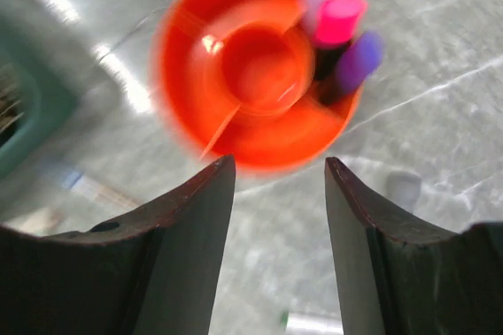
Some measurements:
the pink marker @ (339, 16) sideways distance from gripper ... right by 1.4 in
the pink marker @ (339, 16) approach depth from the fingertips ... 4.3 in
